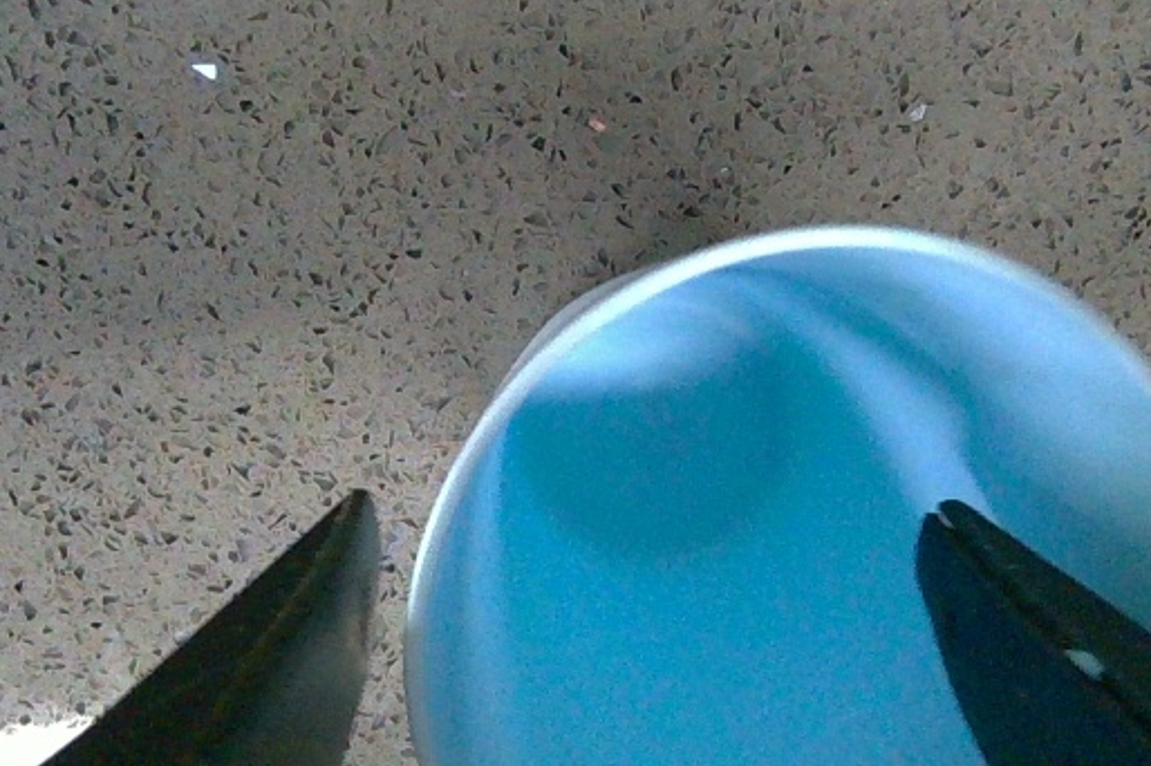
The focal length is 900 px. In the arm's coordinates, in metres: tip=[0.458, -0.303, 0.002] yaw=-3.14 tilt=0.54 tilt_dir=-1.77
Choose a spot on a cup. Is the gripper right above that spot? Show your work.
Cup: pixel (650, 628)
Where the gripper would land: (568, 457)
Offset right in the picture ≈ 0.012 m
Offset up in the picture ≈ -0.026 m
Picture right, in the arm's axes = (cos(yaw), sin(yaw)) = (cos(-3.14), sin(-3.14)) = (-1.000, -0.002)
Picture up, in the arm's axes = (-sin(yaw), cos(yaw)) = (0.002, -1.000)
Move = offset right × picture right + offset up × picture up = 0.012 × (-1.000, -0.002) + (-0.026) × (0.002, -1.000) = (-0.012, 0.026) m
Target = tip + move = (0.458, -0.303) + (-0.012, 0.026) = (0.446, -0.277) m
Distance to move = √((-0.012)² + 0.026²) = 0.029 m
Lined up (within 0.02 m)? 0.029 ≥ 0.02, so no
